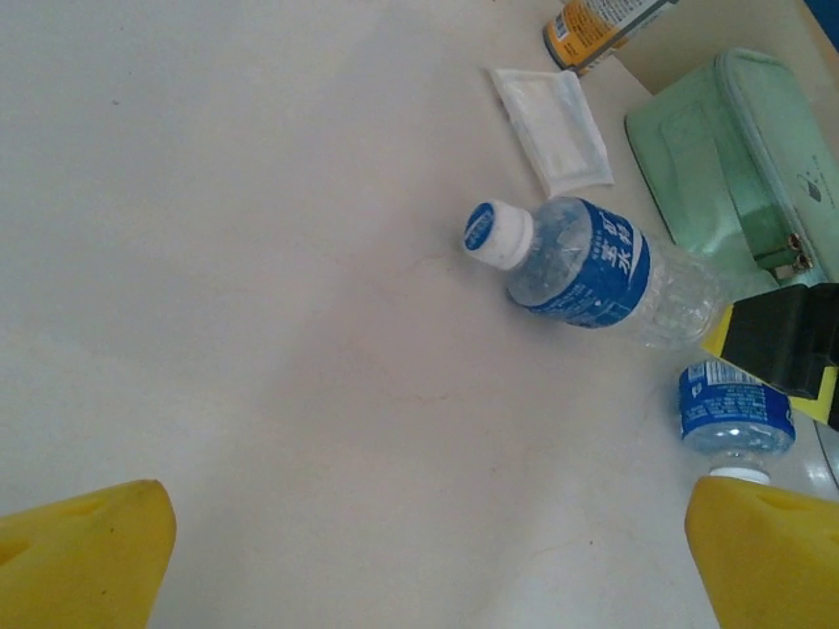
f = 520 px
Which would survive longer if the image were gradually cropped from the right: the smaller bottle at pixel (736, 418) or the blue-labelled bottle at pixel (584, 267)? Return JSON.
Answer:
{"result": "the blue-labelled bottle"}
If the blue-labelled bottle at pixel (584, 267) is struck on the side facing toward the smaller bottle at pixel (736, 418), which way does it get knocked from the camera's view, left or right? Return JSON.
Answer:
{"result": "left"}
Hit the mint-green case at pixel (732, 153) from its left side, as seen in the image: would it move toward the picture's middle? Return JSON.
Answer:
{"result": "no"}
